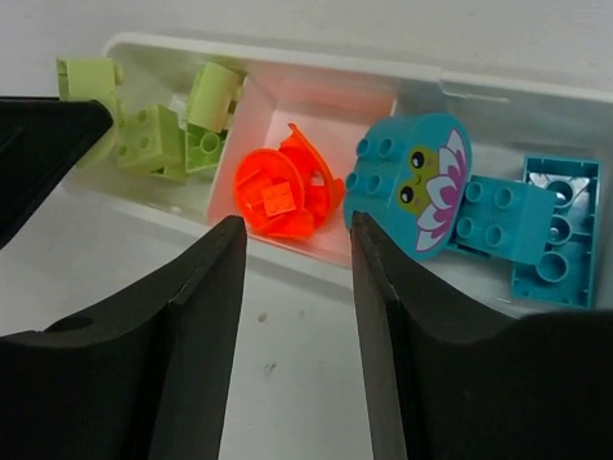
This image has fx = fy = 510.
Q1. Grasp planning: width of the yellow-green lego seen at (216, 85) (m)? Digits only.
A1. 0.026

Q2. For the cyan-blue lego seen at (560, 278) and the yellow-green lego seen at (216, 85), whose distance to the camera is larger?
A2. yellow-green lego

